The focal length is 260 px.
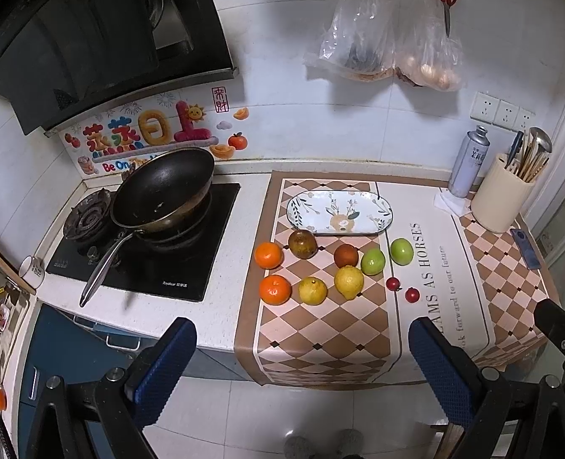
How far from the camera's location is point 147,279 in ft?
1.900

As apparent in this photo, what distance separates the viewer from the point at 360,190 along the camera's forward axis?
72.6cm

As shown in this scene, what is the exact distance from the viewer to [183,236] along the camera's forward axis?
655 millimetres

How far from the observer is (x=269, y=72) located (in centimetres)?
57.6

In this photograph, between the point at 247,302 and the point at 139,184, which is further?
the point at 139,184

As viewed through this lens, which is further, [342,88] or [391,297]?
[342,88]

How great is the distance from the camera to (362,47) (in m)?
0.408

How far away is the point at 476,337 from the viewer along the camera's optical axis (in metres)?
0.400

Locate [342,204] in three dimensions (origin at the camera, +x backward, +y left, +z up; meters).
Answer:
(-0.681, -0.160, 0.067)

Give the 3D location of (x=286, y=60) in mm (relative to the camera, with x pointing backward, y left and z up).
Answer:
(-545, -3, 425)

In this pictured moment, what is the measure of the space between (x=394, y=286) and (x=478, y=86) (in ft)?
1.981

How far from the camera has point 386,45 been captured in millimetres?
423

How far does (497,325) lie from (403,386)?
0.759 metres

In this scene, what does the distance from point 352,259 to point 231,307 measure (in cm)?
27.5

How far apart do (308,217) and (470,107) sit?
58.2 centimetres

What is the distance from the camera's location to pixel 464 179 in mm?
632

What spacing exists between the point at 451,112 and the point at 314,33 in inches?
17.06

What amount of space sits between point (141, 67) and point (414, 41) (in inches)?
22.19

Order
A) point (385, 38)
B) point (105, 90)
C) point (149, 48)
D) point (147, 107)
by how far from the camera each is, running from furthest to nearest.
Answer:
point (147, 107) → point (105, 90) → point (385, 38) → point (149, 48)

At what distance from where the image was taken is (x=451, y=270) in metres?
0.518

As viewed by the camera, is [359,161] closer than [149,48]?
No

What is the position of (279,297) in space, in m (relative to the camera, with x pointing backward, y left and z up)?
(-0.494, 0.007, -0.134)

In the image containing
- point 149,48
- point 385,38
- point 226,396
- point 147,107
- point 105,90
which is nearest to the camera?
point 149,48
